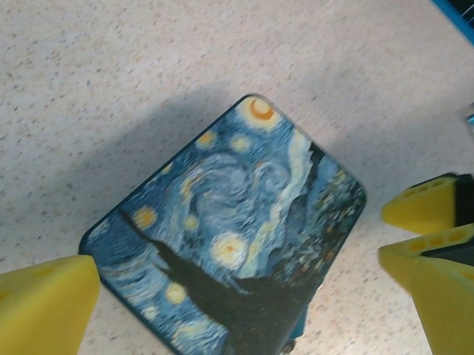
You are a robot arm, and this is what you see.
- Approach-axis distance from fingertips to the tin at column 233, row 223, please. Roughly is fine. Use a full sentence.
- The axial distance from the jaws to the tin at column 233, row 223 is 10 centimeters.
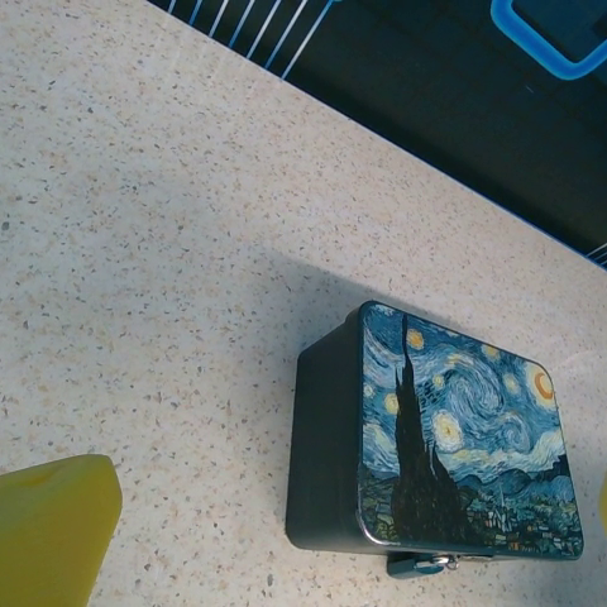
- Approach-axis distance from fingertips to the dark-blue starry-night tin at column 465, row 435, please. Roughly is fine. Use a full sentence.
- The axial distance from the jaws to the dark-blue starry-night tin at column 465, row 435 is 15 centimeters.
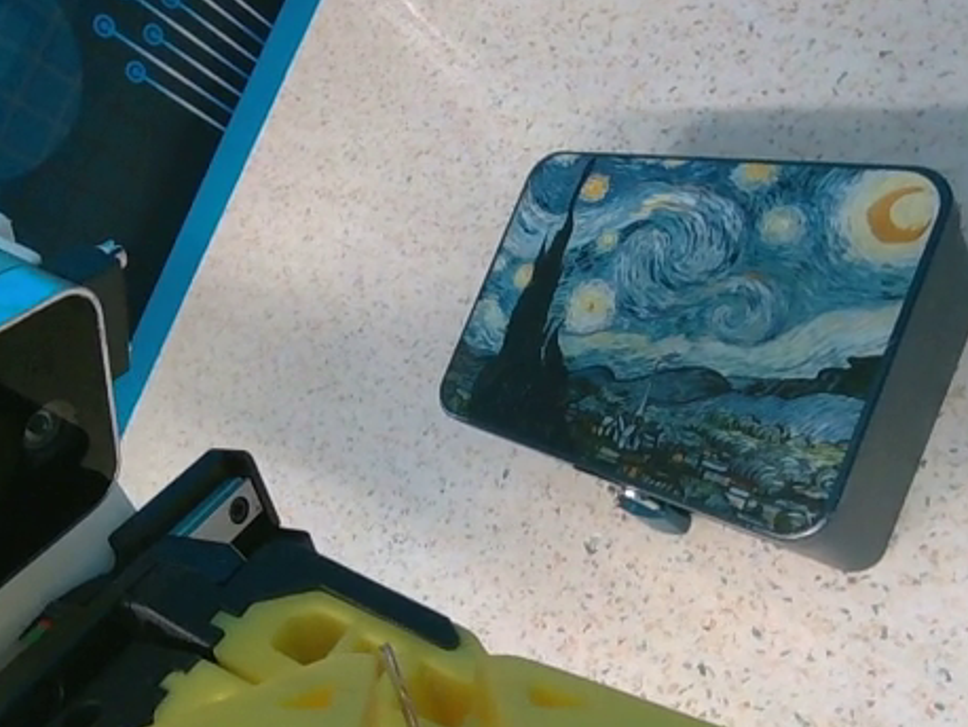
- Approach-axis distance from fingertips to the tin at column 696, row 328, please. Roughly is fine. Use a full sentence.
- The axial distance from the jaws to the tin at column 696, row 328 is 21 centimeters.
